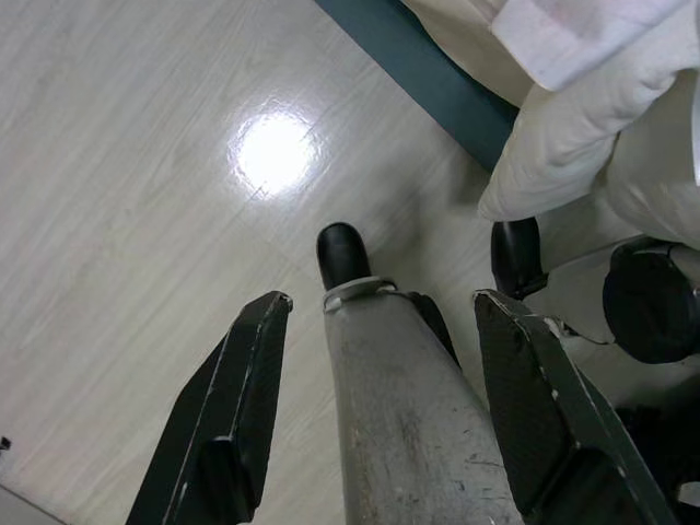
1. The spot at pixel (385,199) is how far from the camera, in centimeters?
roughly 61.3 centimeters
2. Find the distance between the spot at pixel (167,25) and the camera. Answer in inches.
roughly 22.6 inches
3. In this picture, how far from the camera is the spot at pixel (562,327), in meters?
roughly 0.526 meters
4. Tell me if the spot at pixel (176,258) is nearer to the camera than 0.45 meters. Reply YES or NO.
NO
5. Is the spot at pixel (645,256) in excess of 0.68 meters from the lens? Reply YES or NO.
NO
